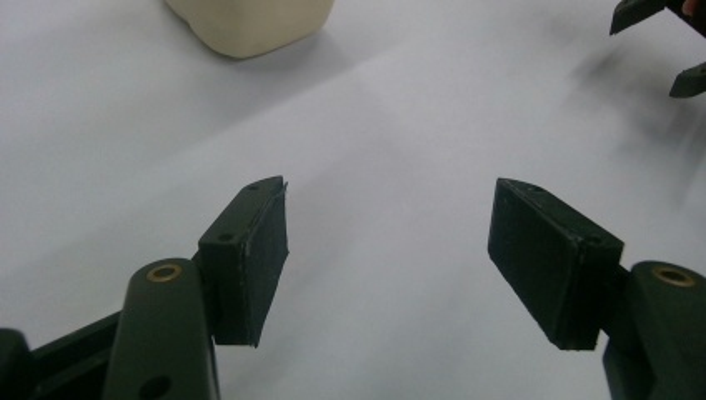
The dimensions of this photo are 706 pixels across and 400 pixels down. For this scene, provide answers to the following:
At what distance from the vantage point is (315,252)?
0.534 feet

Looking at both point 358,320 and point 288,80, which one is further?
point 288,80

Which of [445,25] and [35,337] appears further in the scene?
[445,25]

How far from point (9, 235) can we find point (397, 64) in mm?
212

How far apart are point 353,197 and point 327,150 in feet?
0.094

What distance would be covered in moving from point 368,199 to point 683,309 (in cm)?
13.4

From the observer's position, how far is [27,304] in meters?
0.123

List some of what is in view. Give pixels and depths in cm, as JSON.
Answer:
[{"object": "cream cup", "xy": [248, 25], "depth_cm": 17.1}]

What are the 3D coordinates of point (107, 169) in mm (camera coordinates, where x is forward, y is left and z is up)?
(150, 103, 13)

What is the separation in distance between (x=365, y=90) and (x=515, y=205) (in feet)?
0.474

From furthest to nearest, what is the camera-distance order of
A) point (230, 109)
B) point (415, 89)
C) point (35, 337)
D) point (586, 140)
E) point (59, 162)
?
point (586, 140), point (415, 89), point (230, 109), point (59, 162), point (35, 337)

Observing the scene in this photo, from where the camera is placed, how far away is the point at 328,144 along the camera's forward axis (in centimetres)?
19.0

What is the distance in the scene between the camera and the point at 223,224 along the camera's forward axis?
0.078 metres

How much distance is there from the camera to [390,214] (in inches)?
7.24

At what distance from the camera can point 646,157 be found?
280 mm

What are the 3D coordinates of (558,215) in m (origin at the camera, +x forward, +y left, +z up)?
(0.080, -0.045, -0.003)

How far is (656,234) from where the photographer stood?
0.245 m

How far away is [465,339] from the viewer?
0.550 feet
